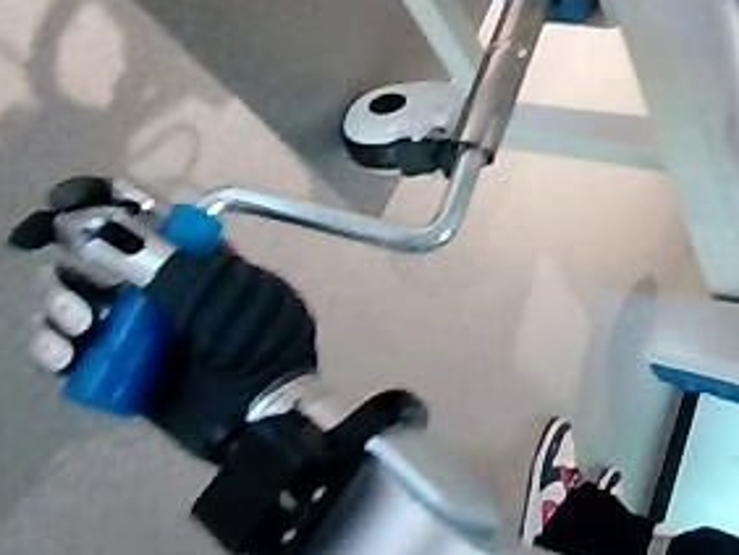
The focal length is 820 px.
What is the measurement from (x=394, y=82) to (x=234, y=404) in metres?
0.561

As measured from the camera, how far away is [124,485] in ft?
2.441

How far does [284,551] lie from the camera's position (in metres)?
0.258

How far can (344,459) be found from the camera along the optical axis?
26.0 centimetres

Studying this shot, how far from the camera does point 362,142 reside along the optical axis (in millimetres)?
716

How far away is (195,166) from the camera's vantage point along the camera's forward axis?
2.301ft

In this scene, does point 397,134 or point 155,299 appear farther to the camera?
point 397,134

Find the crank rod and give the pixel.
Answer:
(483, 116)

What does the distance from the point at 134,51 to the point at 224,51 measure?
0.068m

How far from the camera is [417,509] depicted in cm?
25.2

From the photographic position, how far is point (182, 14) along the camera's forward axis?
0.658m

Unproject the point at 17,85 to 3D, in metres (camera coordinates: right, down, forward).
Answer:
(-0.228, -0.130, 0.615)

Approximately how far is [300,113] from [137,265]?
47.0 centimetres

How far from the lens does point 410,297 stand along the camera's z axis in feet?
2.885

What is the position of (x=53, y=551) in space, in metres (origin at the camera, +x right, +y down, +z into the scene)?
(-0.238, 0.214, 0.724)

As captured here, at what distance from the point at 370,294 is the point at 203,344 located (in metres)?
0.554

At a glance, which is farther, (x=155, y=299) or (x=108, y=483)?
(x=108, y=483)
